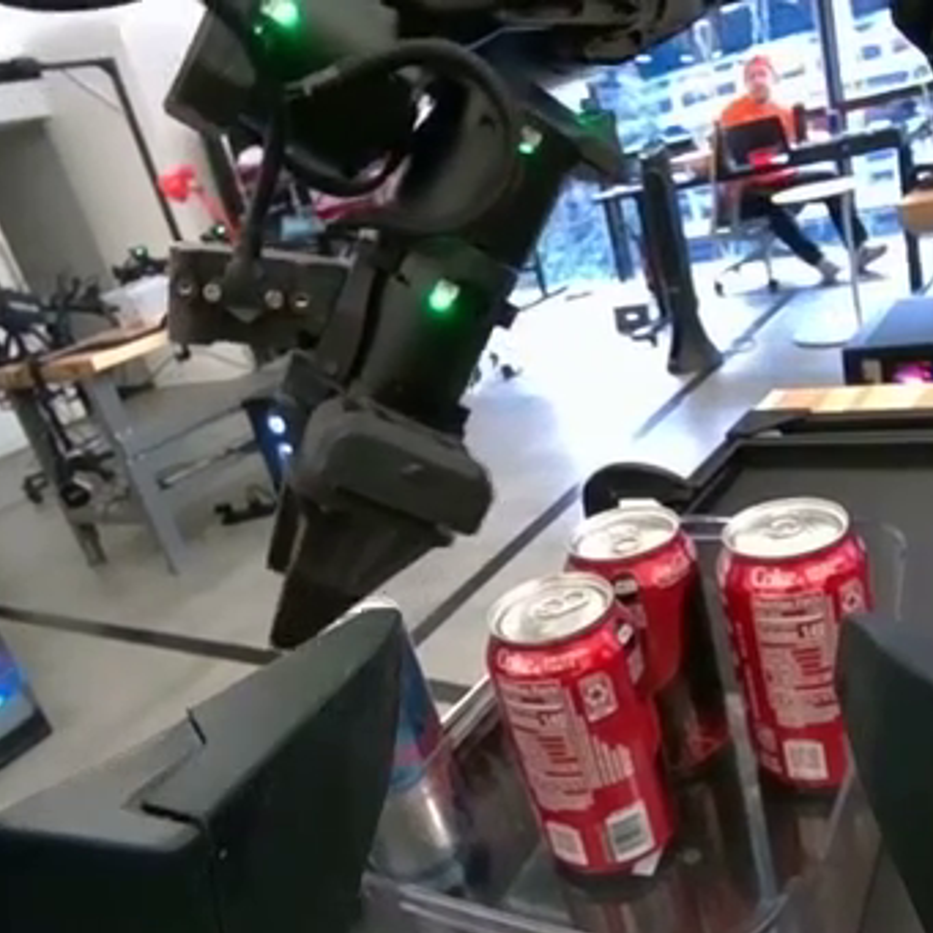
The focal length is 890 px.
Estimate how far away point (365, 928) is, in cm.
41.5
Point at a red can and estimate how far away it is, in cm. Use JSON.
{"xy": [564, 641], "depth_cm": 34.4}
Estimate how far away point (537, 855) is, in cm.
42.2
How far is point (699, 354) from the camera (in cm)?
355.2
